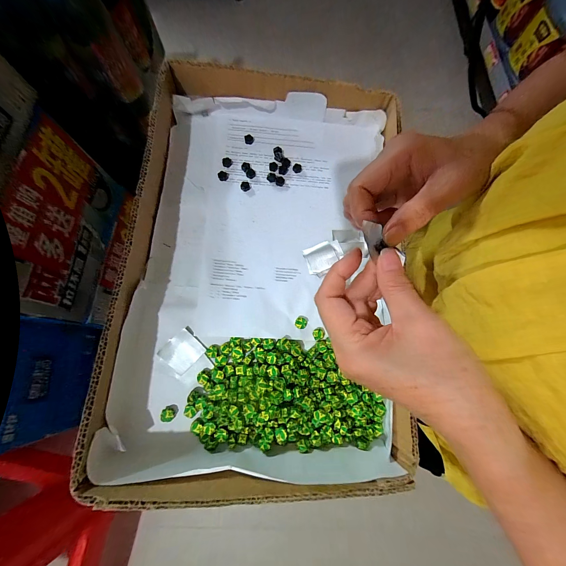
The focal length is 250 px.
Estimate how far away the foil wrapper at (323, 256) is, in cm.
31.2
